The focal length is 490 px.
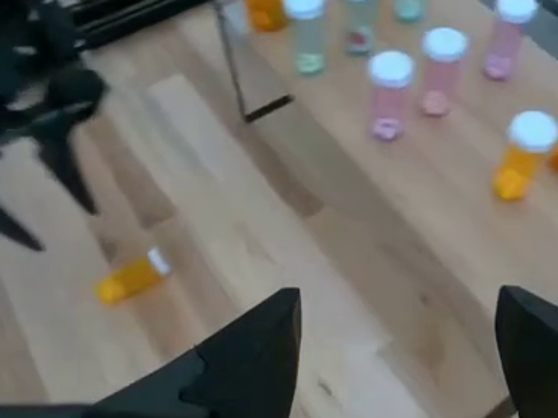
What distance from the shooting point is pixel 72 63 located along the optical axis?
25.99 inches

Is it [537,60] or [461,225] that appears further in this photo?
[537,60]

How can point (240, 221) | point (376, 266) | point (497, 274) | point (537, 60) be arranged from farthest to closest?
1. point (240, 221)
2. point (376, 266)
3. point (537, 60)
4. point (497, 274)

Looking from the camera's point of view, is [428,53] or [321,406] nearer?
[428,53]

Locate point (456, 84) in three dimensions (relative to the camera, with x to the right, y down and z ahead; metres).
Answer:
(0.141, -0.099, 0.375)

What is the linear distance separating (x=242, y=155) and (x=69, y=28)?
0.960 ft

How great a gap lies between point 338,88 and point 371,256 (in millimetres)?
167

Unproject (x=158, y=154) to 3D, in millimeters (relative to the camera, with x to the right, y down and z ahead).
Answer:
(-129, -60, 568)

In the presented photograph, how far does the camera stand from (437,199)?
321mm

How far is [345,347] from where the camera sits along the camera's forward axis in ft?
1.389

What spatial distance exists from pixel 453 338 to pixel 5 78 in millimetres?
391

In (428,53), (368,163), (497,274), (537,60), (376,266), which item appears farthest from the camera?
(376,266)

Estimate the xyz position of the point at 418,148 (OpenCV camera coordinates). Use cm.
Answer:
(10.2, -4.4, 34.6)

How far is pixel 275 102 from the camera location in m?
0.588

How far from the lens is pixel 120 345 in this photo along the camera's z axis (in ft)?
1.490

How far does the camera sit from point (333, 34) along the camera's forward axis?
421 millimetres

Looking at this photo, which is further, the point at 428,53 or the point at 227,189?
the point at 227,189

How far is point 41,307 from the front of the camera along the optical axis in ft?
1.589

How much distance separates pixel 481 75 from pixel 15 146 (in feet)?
1.658

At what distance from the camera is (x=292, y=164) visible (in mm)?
538

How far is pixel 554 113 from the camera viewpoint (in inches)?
13.66

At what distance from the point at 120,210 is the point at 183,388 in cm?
49.2

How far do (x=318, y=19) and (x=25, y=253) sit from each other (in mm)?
367
